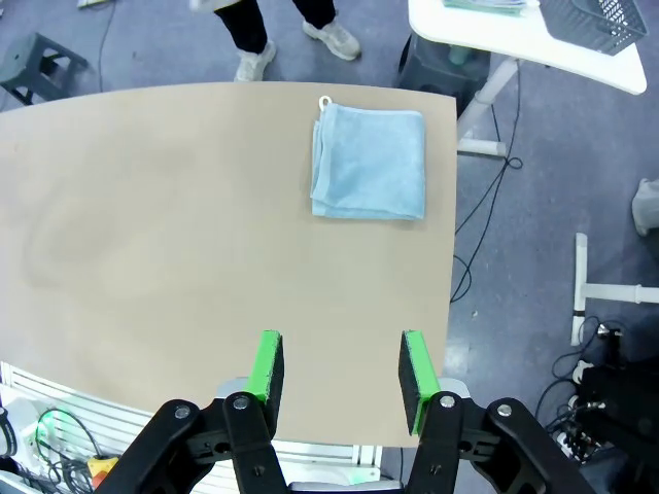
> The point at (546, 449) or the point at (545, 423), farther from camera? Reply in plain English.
The point at (545, 423) lies farther out.
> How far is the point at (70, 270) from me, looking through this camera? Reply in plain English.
I'd say 0.59 meters.
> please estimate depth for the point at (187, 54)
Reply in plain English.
Around 1.55 meters.
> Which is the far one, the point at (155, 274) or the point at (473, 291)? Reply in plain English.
The point at (473, 291) is further.
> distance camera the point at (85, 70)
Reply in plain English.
Around 1.57 meters.
